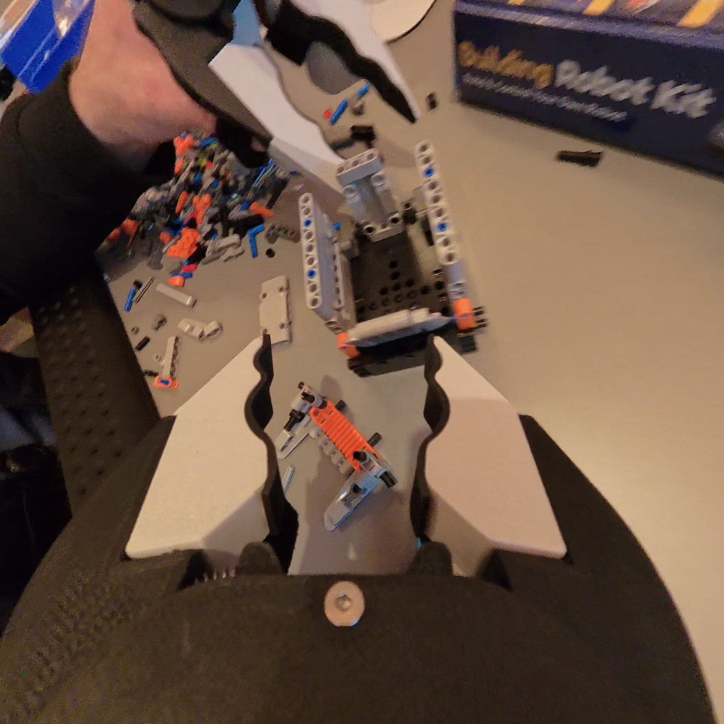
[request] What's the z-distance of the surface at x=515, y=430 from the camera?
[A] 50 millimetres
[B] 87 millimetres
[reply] [B] 87 millimetres
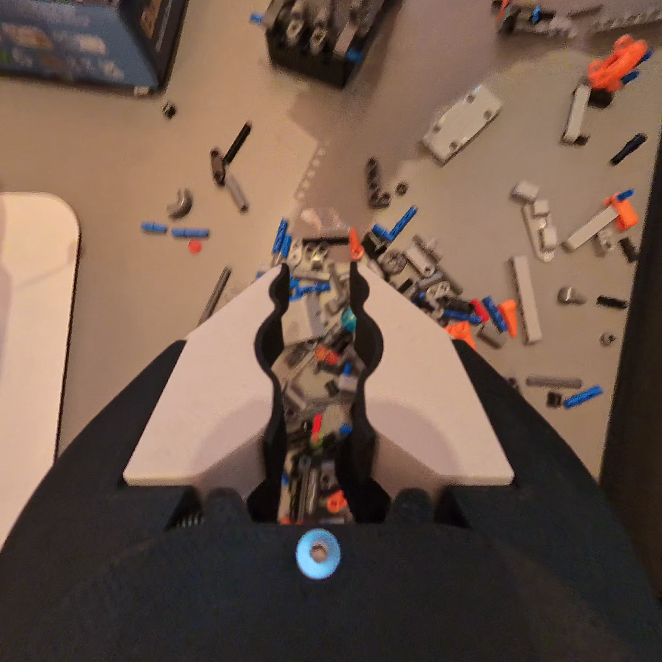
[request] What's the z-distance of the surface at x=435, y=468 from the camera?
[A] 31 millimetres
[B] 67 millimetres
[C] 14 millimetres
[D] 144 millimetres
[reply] [B] 67 millimetres
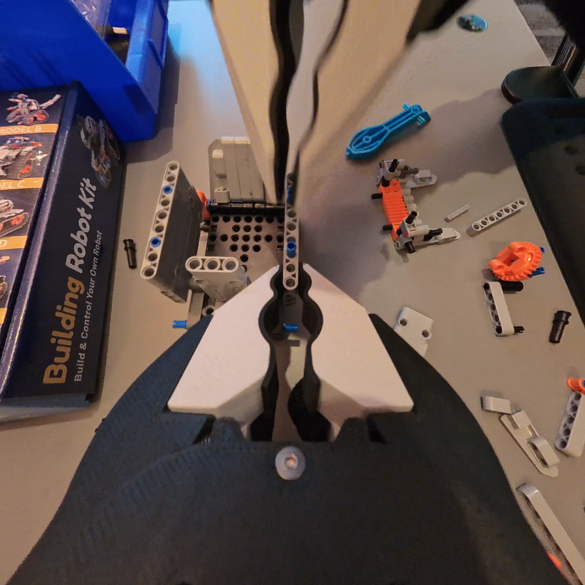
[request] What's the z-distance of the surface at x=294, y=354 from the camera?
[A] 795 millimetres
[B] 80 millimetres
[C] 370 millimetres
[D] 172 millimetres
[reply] [D] 172 millimetres
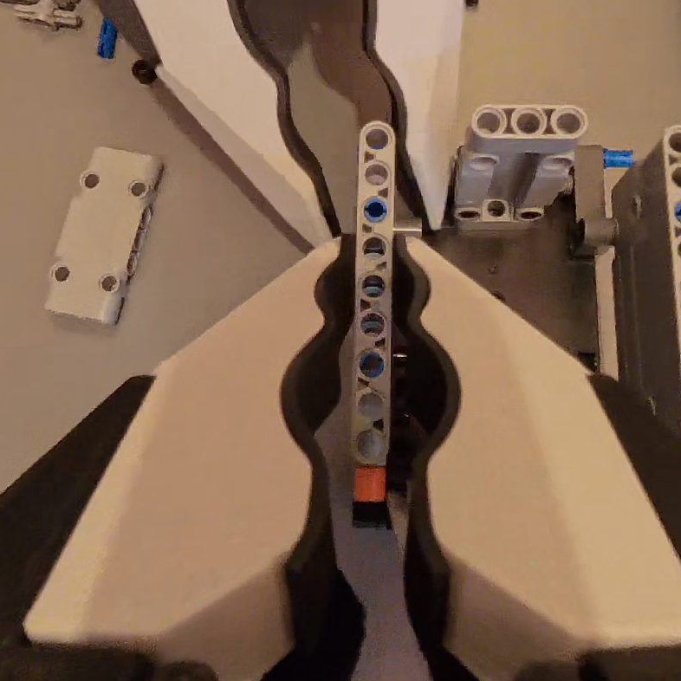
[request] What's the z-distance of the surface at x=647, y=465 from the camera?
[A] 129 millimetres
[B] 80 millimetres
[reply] [B] 80 millimetres
